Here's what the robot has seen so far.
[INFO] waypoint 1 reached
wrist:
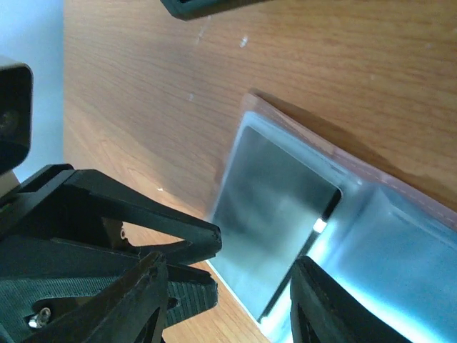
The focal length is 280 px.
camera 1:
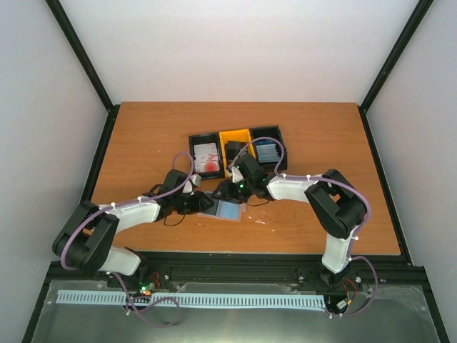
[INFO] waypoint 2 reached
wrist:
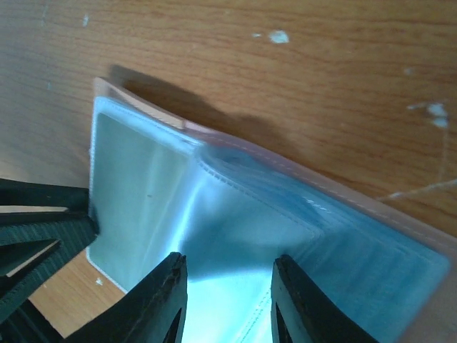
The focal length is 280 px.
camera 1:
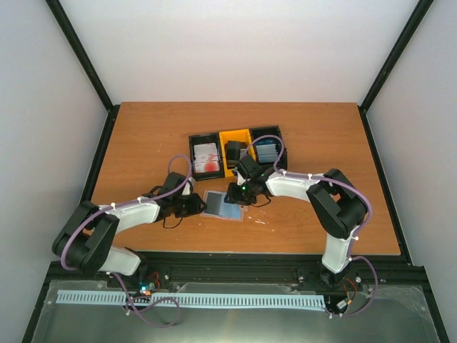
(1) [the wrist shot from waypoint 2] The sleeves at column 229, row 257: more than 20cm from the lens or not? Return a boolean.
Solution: False
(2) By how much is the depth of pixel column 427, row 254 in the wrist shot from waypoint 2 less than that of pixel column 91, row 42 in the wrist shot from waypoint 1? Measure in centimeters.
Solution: 25.4cm.
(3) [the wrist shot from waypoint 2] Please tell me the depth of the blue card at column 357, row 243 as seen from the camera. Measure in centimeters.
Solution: ~8.1cm.
